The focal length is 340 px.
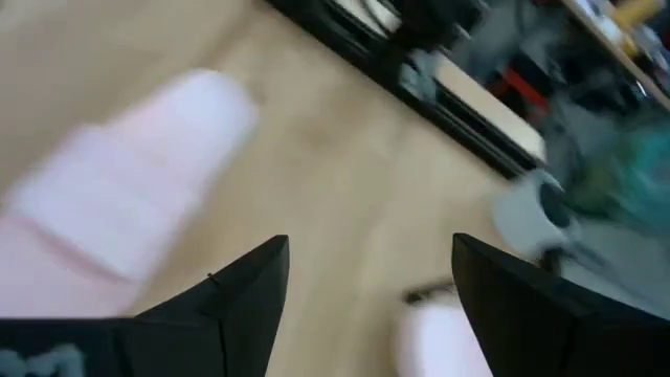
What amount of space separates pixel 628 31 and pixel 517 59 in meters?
0.569

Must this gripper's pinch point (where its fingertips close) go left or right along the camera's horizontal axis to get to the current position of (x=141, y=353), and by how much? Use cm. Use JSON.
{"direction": "left", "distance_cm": 3.3}

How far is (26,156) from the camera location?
250mm

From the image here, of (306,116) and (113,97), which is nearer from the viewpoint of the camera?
(113,97)

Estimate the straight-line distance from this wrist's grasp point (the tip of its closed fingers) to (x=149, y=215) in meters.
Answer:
0.175

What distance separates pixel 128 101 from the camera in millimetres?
303

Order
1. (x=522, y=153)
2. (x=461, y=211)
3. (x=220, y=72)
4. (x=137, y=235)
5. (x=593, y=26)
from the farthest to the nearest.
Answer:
(x=593, y=26) → (x=522, y=153) → (x=461, y=211) → (x=220, y=72) → (x=137, y=235)

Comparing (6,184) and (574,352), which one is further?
(6,184)

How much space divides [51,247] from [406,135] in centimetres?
40.0

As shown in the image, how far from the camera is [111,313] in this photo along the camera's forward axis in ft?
0.780

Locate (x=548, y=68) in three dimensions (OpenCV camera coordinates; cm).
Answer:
(144.3, -84.0, 229.0)

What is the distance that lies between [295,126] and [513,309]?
0.338m

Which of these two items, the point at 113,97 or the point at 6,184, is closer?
the point at 6,184

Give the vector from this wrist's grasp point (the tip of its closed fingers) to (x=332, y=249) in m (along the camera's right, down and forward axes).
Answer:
(-0.015, 0.040, 0.236)

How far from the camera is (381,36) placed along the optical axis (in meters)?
0.473

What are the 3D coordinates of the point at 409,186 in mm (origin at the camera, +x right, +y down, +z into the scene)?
(95, -6, 437)

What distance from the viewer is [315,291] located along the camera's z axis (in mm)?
319

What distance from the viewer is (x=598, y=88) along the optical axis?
2276 mm

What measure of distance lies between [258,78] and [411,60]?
8.58 inches

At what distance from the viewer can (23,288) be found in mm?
221

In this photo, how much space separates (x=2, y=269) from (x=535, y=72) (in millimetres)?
2683

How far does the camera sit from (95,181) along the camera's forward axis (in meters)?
0.217

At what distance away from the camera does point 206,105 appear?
0.979ft

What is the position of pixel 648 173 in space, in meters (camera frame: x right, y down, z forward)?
(0.347, -0.021, 0.373)

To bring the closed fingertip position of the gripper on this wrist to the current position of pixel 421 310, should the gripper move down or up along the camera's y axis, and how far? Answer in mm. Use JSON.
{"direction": "down", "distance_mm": 78}

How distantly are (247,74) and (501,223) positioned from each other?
1.313 feet

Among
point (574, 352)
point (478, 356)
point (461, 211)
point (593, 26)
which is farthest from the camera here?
point (593, 26)
